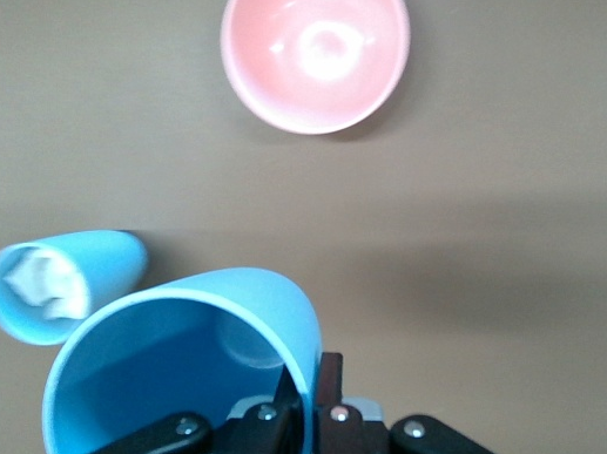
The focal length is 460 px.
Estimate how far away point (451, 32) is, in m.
0.372
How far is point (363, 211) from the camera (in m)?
0.405
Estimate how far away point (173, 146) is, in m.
0.408
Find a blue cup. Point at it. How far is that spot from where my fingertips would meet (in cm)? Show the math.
Where the fingertips would meet: at (317, 380), depth ≈ 16.4 cm
Blue cup: at (207, 341), depth ≈ 21.2 cm
Ahead = object depth - fingertip depth = 21.2 - 16.4 = 4.8 cm
Right of the fingertips ≈ -5.5 cm
Down from the fingertips ≈ 0.0 cm
Straight-line distance = √(ahead² + right² + down²) = √(4.8² + (-5.5)² + 0.0²) = 7.3 cm
